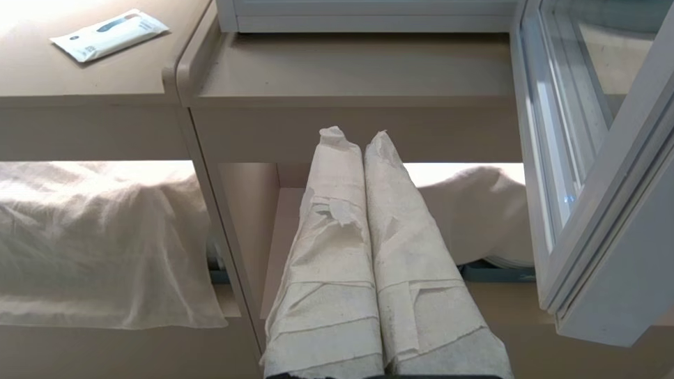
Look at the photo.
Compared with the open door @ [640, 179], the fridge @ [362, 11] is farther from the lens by 34.2 cm.
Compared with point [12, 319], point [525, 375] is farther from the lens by 14.4 cm.
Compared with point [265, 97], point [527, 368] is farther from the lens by 48.0 cm.
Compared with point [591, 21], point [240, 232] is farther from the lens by 27.0 cm.
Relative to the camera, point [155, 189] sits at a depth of 78.1 cm.
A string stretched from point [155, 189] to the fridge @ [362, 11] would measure 47.5 cm.
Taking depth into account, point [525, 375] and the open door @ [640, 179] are 94.7 cm apart.
